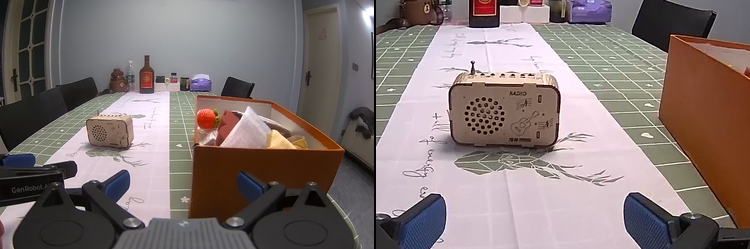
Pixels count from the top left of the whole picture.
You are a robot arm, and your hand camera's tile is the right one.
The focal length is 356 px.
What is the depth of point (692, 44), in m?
0.439
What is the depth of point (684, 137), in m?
0.390
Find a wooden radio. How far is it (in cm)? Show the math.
Location: (504, 109)
Opposite edges: (448, 101), (560, 109)
Span in pixels = √((560 − 448)² + (109 − 101)²) = 112 px
Real span ≈ 11.8 cm
Distance = focal length × real span / span in pixels = 356 × 11.8 / 112 = 37.5 cm
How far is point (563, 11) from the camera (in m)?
1.216
